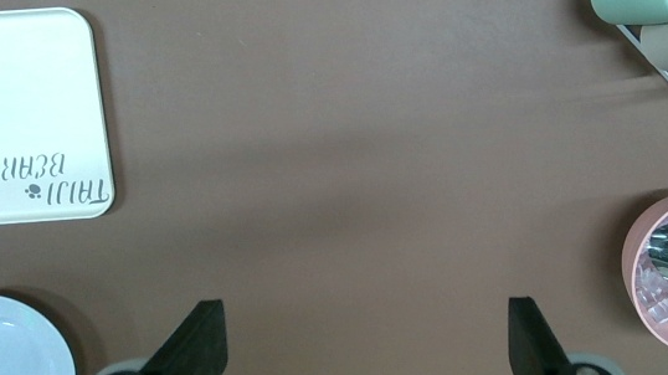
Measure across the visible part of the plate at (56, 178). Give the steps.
Physical span: about 26.8 cm
Edges: (43, 8), (58, 219)
Apparent span = sqrt((58 - 43)^2 + (219 - 8)^2) = 212 px
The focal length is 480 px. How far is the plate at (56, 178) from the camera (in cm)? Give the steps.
Depth = focal length * physical span / apparent span = 480 * 26.8 / 212 = 60.7 cm
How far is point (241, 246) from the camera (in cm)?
63.1
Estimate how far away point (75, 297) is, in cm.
63.9
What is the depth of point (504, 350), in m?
0.649
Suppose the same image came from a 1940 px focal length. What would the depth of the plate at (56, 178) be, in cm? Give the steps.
Depth = focal length * physical span / apparent span = 1940 * 26.8 / 212 = 245.2 cm
